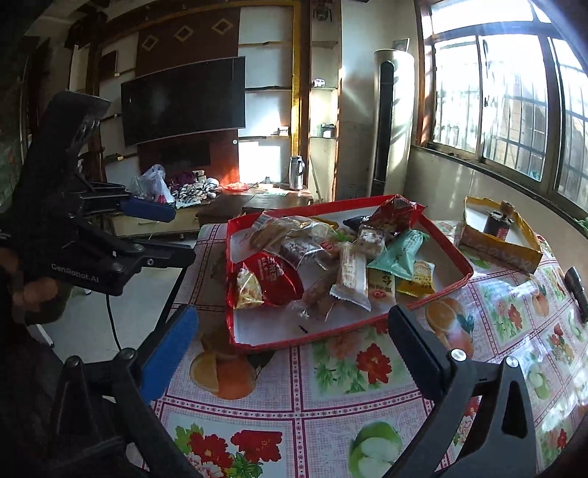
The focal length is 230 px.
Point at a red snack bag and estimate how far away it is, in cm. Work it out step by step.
Location: (278, 279)
Endpoints: (266, 252), (269, 305)
Span in pixels = √((269 - 266)² + (305 - 252)²) = 53 px
Real span ≈ 5.5 cm
Depth = focal length × real span / span in pixels = 230 × 5.5 / 53 = 23.9 cm
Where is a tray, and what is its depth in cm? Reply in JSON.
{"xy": [250, 331], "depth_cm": 20.6}
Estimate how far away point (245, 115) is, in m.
1.782
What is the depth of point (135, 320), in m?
1.027
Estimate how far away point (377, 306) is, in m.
0.209
